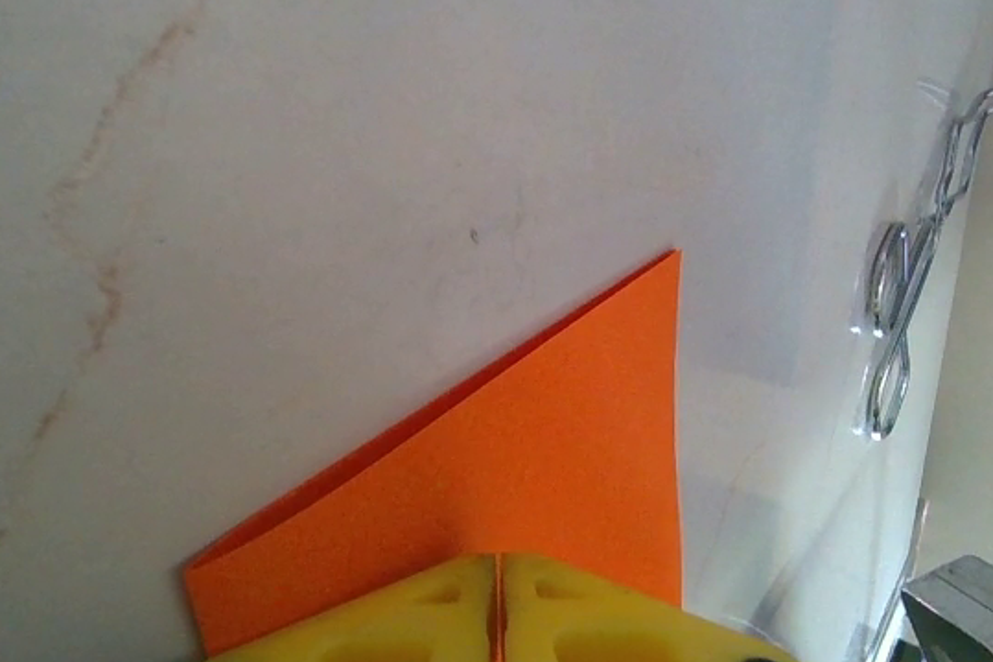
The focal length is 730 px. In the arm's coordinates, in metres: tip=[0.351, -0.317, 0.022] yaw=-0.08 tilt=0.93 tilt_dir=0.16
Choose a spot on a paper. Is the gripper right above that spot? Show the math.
Paper: at (527, 441)
Where the gripper would land: (456, 572)
Error right in the picture ≈ 0.015 m
Error up in the picture ≈ 0.014 m
Picture right, in the arm's axes = (cos(yaw), sin(yaw)) = (cos(-0.08), sin(-0.08)) = (0.997, -0.080)
Picture up, in the arm's axes = (-sin(yaw), cos(yaw)) = (0.080, 0.997)
Move = error right × picture right + error up × picture up = 0.015 × (0.997, -0.080) + 0.014 × (0.080, 0.997) = (0.016, 0.013) m
Goal = tip + move = (0.351, -0.317) + (0.016, 0.013) = (0.367, -0.304) m
Distance to move = √(0.016² + 0.013²) = 0.021 m
Lined up (within 0.02 m)? 0.021 ≥ 0.02, so no
